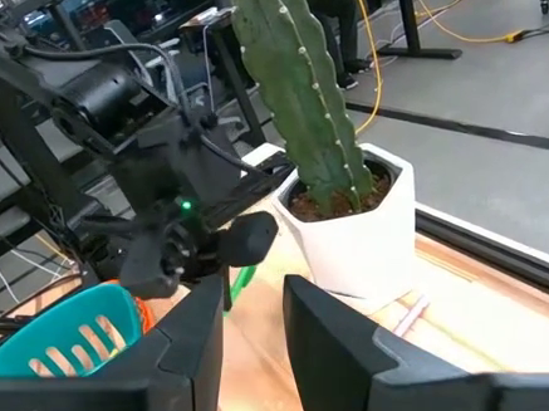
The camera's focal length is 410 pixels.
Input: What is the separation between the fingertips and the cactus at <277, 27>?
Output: 26 cm
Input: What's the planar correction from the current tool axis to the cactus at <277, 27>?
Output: 3 cm to the right and 8 cm up
